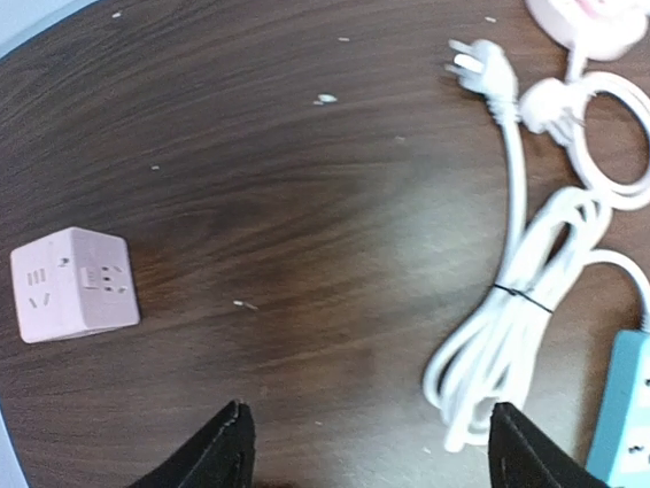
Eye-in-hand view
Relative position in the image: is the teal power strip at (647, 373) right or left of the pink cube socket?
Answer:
right
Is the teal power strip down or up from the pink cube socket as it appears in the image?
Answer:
down
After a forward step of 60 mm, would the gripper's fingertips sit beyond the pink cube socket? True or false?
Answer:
false
